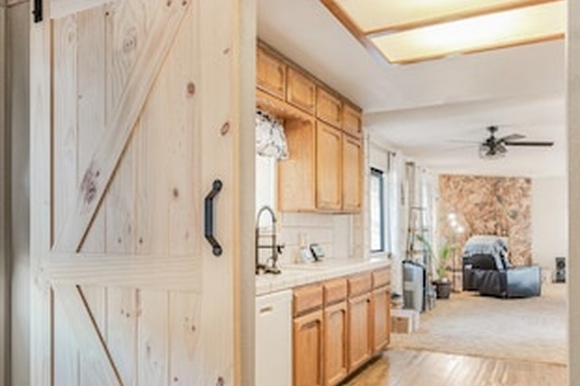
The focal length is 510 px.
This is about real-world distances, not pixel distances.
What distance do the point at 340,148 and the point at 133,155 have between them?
2989 mm

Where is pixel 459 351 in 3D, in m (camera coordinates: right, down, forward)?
(1.61, 1.51, 4.77)

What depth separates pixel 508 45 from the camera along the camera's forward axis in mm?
3281

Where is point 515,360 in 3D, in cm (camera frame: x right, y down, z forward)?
(199, 149, 444)

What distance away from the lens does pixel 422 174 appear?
353 inches

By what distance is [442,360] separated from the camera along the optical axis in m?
4.48

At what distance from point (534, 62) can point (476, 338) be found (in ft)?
9.86

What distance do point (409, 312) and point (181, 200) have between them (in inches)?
181

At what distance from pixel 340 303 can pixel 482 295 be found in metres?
5.81

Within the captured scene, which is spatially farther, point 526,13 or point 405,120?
point 405,120

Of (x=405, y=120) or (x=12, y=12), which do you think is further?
(x=405, y=120)

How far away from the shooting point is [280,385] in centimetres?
284

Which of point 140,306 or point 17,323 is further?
point 17,323

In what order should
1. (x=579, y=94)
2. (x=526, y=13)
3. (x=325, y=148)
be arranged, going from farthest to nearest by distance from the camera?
(x=325, y=148), (x=526, y=13), (x=579, y=94)

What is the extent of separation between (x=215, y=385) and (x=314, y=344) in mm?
1773

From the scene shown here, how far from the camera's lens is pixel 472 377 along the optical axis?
157 inches

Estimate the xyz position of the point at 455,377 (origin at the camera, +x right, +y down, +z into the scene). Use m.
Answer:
(1.32, 1.47, 3.99)

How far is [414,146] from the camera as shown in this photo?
714cm

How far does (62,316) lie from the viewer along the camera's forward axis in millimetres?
1844

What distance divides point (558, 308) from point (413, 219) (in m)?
2.40

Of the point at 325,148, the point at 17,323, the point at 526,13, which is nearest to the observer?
the point at 17,323

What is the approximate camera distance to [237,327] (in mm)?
1525

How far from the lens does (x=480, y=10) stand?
9.16ft
